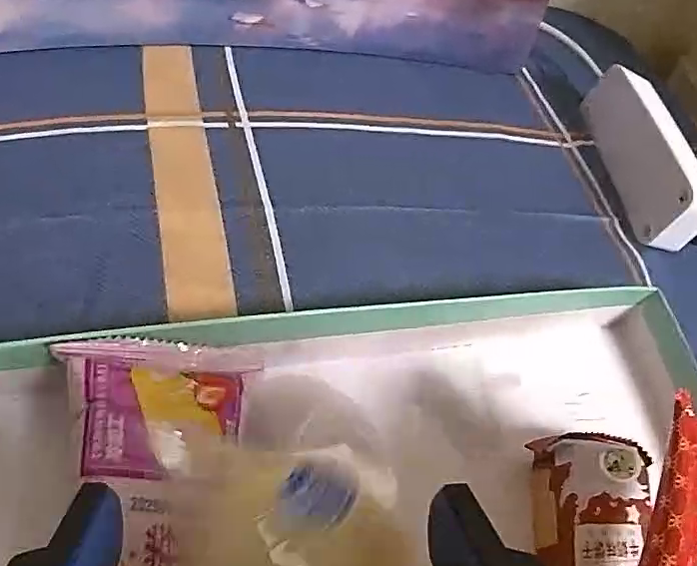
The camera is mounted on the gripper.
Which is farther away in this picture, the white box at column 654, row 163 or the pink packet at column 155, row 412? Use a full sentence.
Given the white box at column 654, row 163 and the pink packet at column 155, row 412, the farther one from the lens is the white box.
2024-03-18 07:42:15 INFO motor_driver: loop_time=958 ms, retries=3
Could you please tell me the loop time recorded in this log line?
The recorded loop time is 958 ms.
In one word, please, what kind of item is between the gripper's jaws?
Packet
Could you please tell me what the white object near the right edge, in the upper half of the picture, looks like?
A white rectangular plastic block
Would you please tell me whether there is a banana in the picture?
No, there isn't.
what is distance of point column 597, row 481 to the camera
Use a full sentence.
By my estimate, point column 597, row 481 is 19.6 cm from the camera.
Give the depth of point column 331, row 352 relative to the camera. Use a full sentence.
From where the picture was taken, point column 331, row 352 is about 21.5 cm away.
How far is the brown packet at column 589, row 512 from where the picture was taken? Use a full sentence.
Seen from the camera, the brown packet at column 589, row 512 lies at a depth of 18.9 cm.
